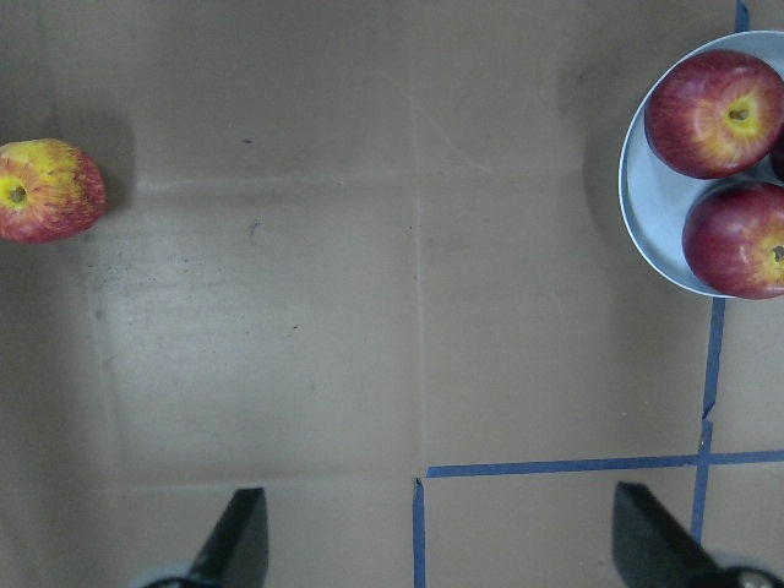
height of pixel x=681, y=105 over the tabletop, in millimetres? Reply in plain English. It's 62 mm up.
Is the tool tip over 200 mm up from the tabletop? Yes.
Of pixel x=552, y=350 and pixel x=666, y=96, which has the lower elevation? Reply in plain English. It's pixel x=552, y=350.
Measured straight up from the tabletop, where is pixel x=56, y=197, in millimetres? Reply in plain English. It's 57 mm up.
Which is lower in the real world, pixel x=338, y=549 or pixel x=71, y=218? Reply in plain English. It's pixel x=338, y=549.
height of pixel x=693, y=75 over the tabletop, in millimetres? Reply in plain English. Its height is 60 mm.
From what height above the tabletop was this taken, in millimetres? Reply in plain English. The camera is at 416 mm.
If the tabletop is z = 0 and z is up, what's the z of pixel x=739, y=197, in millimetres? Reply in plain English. It's 50 mm up.
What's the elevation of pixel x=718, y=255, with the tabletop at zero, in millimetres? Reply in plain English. It's 55 mm up.
